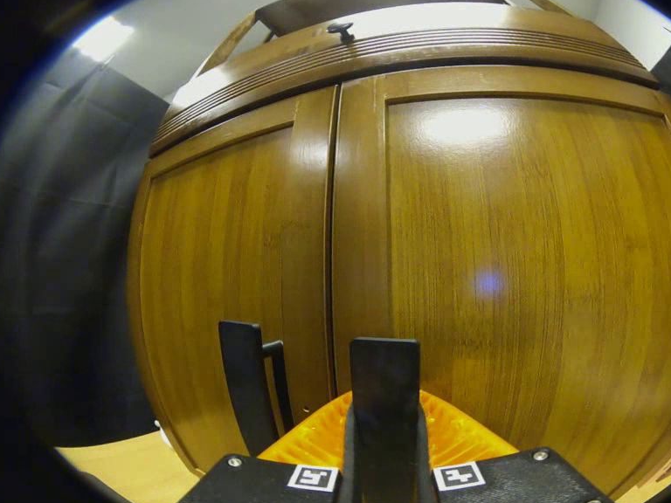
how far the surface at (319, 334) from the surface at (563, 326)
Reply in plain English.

Straight-line distance, the surface at (319, 334) to the surface at (563, 326): 14.5 centimetres.

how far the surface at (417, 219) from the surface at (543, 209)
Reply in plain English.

Straight-line distance, the surface at (417, 219) to the surface at (543, 209): 7.2 centimetres.

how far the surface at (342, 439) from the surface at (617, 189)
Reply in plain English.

Straight-line distance, the surface at (342, 439) to the surface at (617, 189): 20.5 centimetres.

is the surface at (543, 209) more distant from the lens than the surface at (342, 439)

yep

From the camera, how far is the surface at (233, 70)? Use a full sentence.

The distance from the camera to the surface at (233, 70) is 25.7 centimetres.

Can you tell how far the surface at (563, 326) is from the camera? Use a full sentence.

The depth of the surface at (563, 326) is 10.7 centimetres.

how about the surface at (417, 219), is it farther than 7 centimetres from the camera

yep

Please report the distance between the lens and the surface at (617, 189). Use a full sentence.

The surface at (617, 189) is at a depth of 9.4 centimetres.

